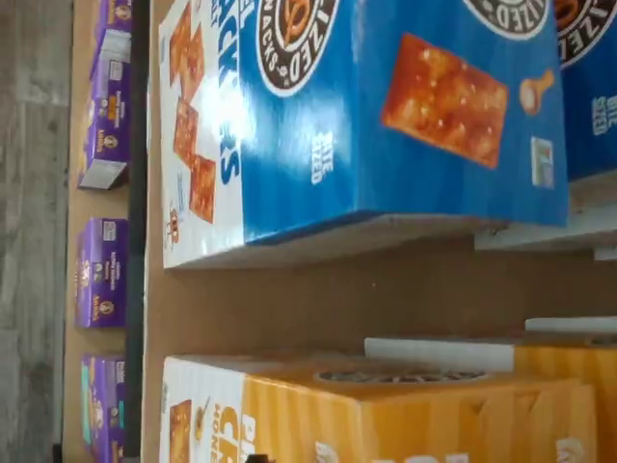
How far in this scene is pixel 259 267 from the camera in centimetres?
33.5

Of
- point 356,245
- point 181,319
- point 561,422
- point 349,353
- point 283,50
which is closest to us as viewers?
point 561,422

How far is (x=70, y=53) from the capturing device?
100.4cm

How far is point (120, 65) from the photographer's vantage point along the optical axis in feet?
2.530

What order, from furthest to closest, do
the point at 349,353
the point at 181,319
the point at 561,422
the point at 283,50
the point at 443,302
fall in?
the point at 443,302 > the point at 349,353 > the point at 181,319 > the point at 283,50 > the point at 561,422

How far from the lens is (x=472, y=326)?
408 millimetres

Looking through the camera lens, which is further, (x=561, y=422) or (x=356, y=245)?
(x=356, y=245)

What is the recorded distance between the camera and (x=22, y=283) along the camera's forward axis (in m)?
0.931

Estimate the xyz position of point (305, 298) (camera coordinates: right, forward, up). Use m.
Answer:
(-0.007, 0.356, -0.035)

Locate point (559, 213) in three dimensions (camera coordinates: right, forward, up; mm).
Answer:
(67, 162, 8)

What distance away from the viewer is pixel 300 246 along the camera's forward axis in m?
0.215

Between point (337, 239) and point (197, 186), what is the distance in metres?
0.090

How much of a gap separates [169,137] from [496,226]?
0.197 meters

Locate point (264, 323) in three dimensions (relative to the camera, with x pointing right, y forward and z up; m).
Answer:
(-0.031, 0.343, -0.048)

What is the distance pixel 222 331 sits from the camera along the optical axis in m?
0.331

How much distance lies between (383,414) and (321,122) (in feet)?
0.250

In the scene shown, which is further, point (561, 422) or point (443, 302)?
point (443, 302)

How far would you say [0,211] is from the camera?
929 millimetres

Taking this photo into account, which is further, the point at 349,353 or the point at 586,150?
the point at 349,353

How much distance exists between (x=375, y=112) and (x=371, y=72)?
1.0cm

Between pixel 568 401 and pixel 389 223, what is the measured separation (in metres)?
0.065

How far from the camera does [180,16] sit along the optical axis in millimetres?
291

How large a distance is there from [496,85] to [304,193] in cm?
5.8
